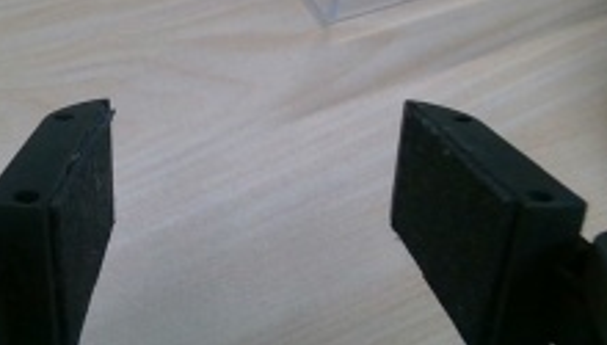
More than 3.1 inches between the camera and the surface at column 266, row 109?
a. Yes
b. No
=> a.
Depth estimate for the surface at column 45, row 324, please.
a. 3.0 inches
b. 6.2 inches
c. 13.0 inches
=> a.
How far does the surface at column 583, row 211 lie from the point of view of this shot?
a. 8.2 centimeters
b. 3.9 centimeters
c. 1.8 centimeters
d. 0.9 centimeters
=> a.
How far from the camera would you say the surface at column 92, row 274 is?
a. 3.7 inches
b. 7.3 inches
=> a.
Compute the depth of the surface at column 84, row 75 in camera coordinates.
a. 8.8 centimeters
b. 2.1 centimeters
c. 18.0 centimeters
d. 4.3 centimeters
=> c.
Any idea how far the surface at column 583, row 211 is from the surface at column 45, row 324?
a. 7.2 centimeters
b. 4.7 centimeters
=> a.
